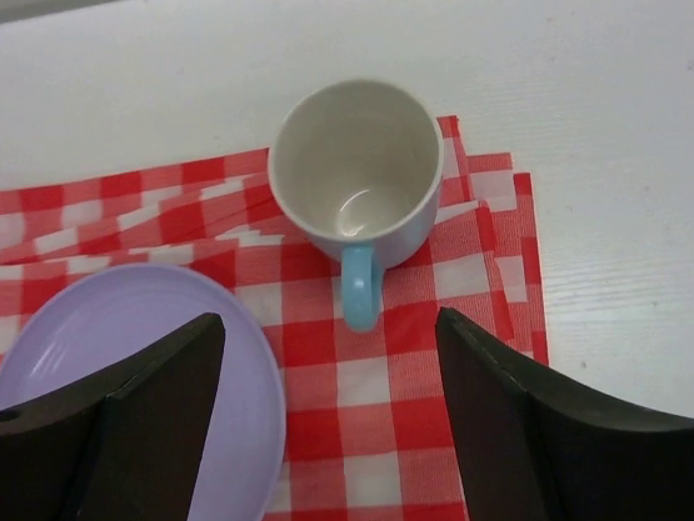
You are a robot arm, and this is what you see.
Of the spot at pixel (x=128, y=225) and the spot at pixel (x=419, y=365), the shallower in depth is the spot at pixel (x=419, y=365).
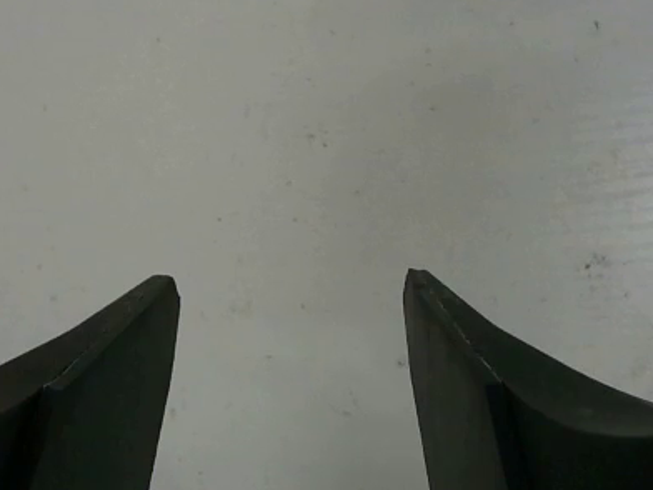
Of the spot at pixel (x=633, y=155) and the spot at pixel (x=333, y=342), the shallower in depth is the spot at pixel (x=633, y=155).
